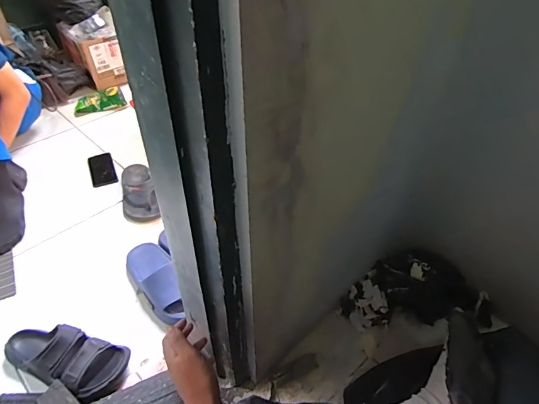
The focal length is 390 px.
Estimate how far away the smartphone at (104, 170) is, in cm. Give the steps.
Edge pixels: (97, 154), (106, 185)
True span parallel to the image plane ≈ 10.7 cm
Span in pixels = √((106 - 97)² + (185 - 154)²) = 32 px
Depth = focal length · true span / span in pixels = 390 · 10.7 / 32 = 130.4 cm
